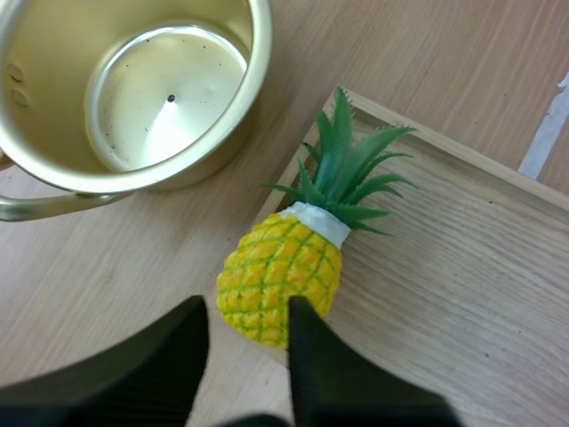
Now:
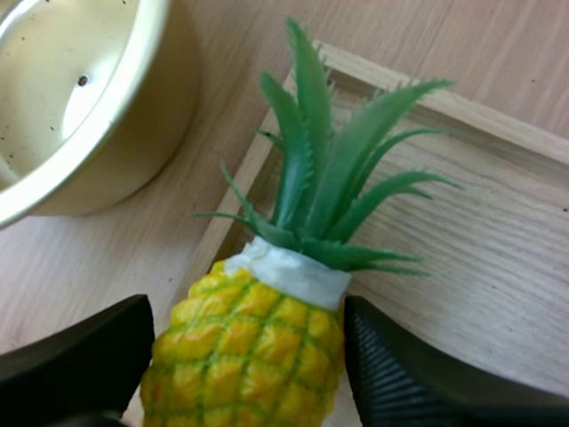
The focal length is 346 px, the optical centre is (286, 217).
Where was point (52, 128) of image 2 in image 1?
[145, 129]
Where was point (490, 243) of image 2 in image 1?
[445, 220]
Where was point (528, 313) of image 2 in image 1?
[466, 265]
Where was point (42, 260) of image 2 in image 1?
[132, 222]
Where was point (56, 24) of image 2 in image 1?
[154, 57]
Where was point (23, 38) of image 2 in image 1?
[127, 65]
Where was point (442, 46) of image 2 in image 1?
[420, 96]
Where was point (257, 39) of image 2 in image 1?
[298, 80]
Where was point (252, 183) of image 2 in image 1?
[297, 173]
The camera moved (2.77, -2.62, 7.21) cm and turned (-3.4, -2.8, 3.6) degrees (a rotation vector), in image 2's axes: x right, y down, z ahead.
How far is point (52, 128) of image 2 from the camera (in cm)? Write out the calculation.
In image 1: (145, 129)
Lens distortion: small
Corrected for the turn = (145, 129) rotated by (3.4, 2.8, -3.6) degrees = (156, 117)
Shift in x = 156 - 52 = 104 px
Pixels from centre = 156 - 286 = -130 px
Depth = (focal length * move right - pixels from centre * move ahead) / shift = (346 * 2.77 - (-130) * 7.21) / 104 = (958.42 - (-937.3)) / 104 = 1895.72 / 104 = 18.2 cm
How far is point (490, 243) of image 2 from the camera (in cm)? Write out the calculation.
In image 1: (445, 220)
Lens distortion: small
Corrected for the turn = (445, 220) rotated by (3.4, 2.8, -3.6) degrees = (466, 188)
Shift in y = 188 - 243 = -55 px
Pixels from centre = 188 - 217 = -29 px
Depth = (focal length * move down - pixels from centre * move ahead) / shift = (346 * (-2.62) - (-29) * 7.21) / (-55) = (-906.52 - (-209.09)) / (-55) = -697.43 / (-55) = 12.7 cm
